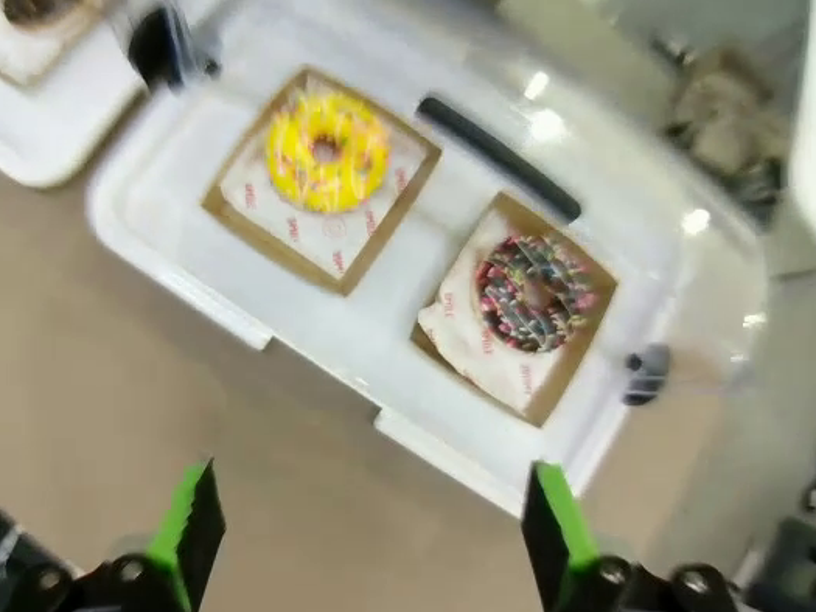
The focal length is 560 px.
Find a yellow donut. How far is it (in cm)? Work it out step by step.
Location: (325, 146)
Endpoints: (268, 153), (389, 153)
Apparent size = 389 − 268 = 121 px
True size ≈ 9.2 cm
Depth = focal length × true size / apparent size = 560 × 9.2 / 121 = 42.6 cm
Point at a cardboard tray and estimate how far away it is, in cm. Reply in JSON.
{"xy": [526, 221], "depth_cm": 43.5}
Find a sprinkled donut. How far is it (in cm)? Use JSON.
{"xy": [533, 286], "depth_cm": 42.5}
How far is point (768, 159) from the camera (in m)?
0.99
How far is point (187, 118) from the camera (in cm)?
41.7
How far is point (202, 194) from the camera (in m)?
0.42
